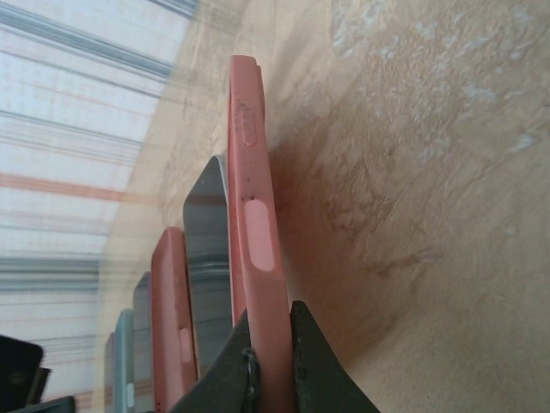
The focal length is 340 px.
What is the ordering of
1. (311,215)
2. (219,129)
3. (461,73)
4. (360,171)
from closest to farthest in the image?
(461,73) → (360,171) → (311,215) → (219,129)

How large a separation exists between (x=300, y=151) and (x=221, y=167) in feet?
0.214

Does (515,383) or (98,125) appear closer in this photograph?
(515,383)

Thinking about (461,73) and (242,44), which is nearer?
(461,73)

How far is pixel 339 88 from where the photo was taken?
139mm

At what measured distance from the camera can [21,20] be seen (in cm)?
32.1

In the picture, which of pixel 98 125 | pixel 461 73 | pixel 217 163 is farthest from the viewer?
pixel 98 125

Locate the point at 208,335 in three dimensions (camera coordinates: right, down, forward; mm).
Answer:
(-39, 79, 206)

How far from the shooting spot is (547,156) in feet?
0.251

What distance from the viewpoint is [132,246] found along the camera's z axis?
0.457 metres

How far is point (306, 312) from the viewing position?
0.267 feet

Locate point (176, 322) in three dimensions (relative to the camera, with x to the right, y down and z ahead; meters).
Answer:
(-0.069, 0.084, 0.240)

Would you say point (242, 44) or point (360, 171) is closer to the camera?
point (360, 171)

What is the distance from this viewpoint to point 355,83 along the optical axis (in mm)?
132

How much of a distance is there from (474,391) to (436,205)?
49 millimetres

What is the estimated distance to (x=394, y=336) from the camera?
0.342 feet

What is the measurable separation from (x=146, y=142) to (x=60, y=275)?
45.4 cm

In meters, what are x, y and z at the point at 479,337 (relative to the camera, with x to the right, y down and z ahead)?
(0.052, 0.033, 0.084)

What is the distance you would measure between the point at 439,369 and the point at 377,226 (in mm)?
45

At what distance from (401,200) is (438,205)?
1.3 centimetres

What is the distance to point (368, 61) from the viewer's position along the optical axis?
12.7 centimetres

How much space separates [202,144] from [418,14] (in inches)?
7.53

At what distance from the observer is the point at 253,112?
109 mm
